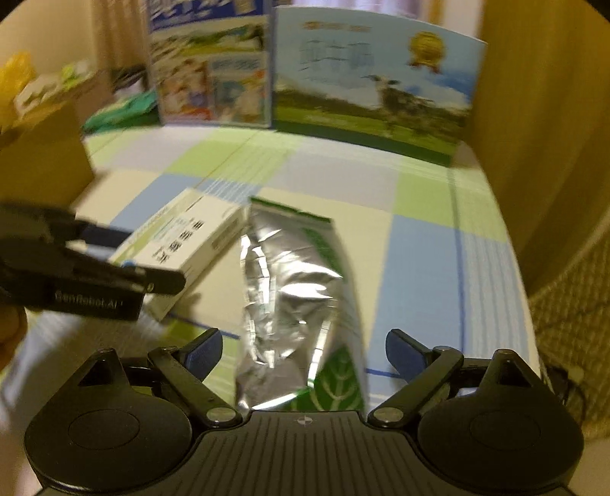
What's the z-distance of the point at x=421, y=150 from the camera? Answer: 14.2 in, roughly.
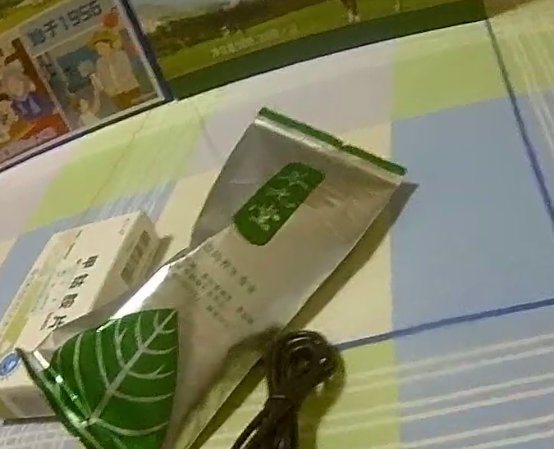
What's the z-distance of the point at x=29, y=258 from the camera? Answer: 16.3 in, roughly.
